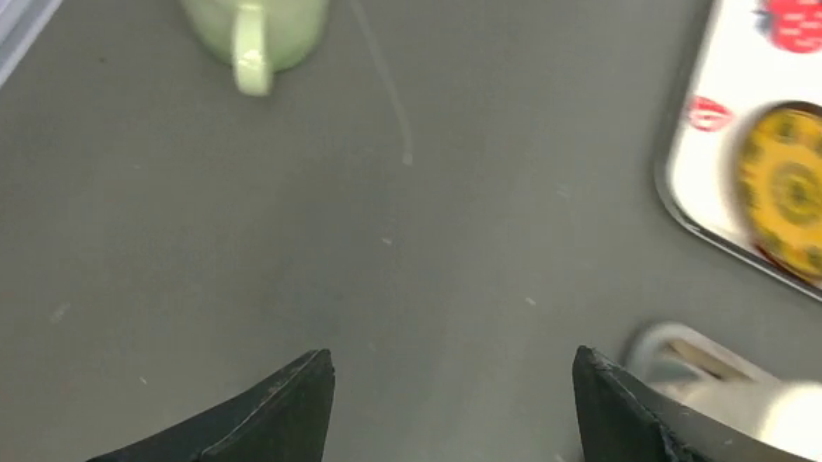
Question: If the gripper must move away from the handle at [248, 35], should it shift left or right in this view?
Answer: right

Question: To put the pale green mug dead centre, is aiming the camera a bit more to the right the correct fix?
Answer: no

